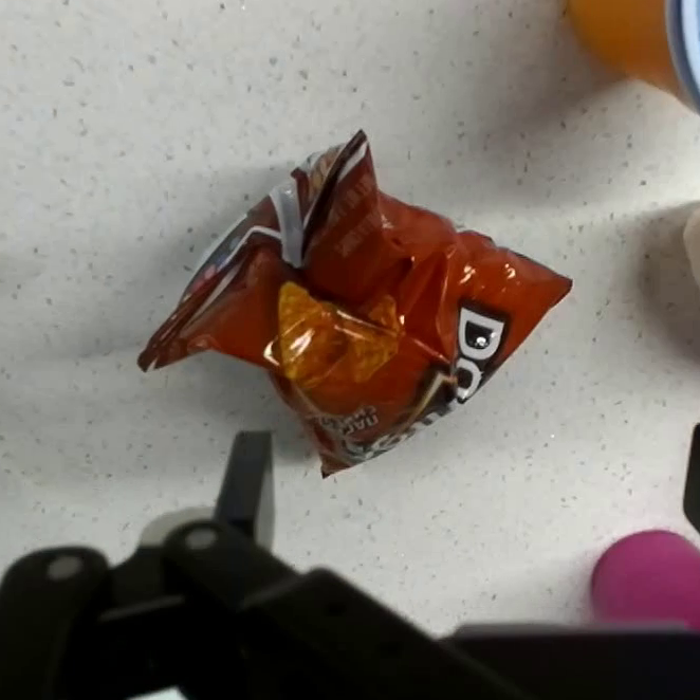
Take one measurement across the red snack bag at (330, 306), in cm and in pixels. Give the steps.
Real size ≈ 10.2 cm
Edges: (227, 233), (465, 402)
Size in the image = √((465 − 227)² + (402 − 233)²) = 292 px
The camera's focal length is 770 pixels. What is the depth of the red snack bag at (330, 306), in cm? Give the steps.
Distance = focal length × real size ÷ size in the image = 770 × 10.2 ÷ 292 = 26.9 cm
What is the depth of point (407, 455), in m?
0.363
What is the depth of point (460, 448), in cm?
36.4
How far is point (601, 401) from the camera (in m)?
0.359
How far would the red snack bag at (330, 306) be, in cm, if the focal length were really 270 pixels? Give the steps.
Distance = focal length × real size ÷ size in the image = 270 × 10.2 ÷ 292 = 9.4 cm
